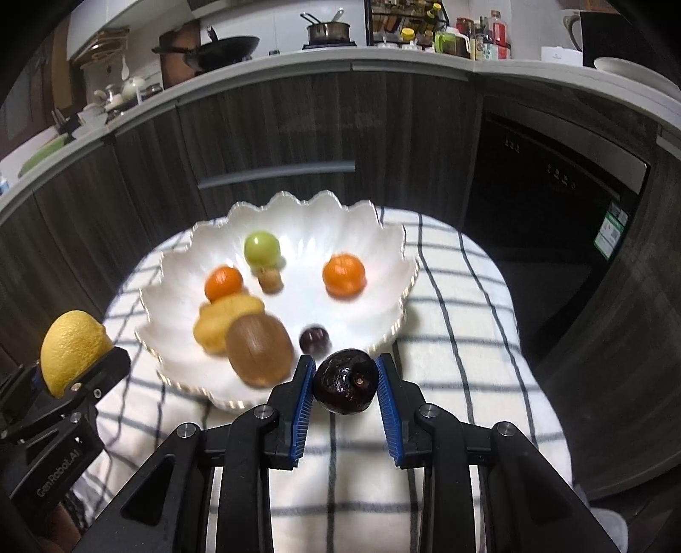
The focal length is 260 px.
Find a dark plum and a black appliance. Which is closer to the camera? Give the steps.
Dark plum: at (346, 381), depth ≈ 10.5 cm
Black appliance: at (554, 198), depth ≈ 37.6 cm
Compare the depths: 10.5 < 37.6
Closer to the camera: dark plum
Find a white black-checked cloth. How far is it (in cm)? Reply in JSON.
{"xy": [346, 500], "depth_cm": 15.0}
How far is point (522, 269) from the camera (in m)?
0.54
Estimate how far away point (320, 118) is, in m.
0.68
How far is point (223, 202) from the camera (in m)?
0.88
